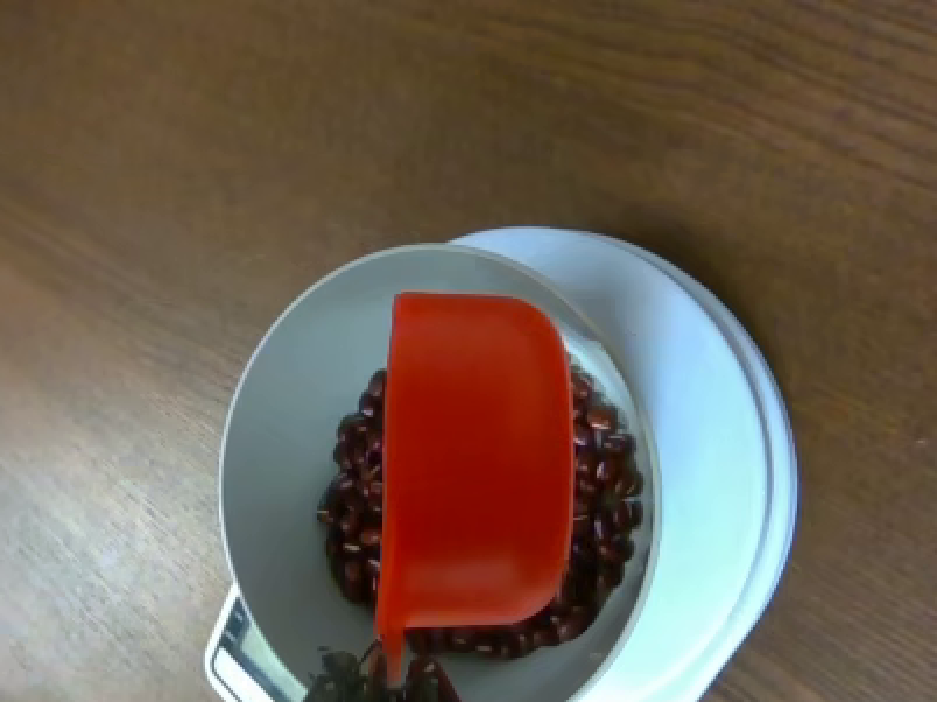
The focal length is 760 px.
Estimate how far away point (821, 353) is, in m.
0.21
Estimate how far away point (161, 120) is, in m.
0.36
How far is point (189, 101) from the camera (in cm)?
34.8
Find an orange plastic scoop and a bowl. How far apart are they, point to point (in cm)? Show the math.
Orange plastic scoop: at (476, 528), depth ≈ 12.4 cm
Bowl: at (320, 351), depth ≈ 21.7 cm
Gap across the image ≈ 5.1 cm
Depth gap = 21.7 - 12.4 = 9.3 cm
Distance = √(gap across the image² + depth gap²) = √(5.1² + 9.3²) = 10.6 cm
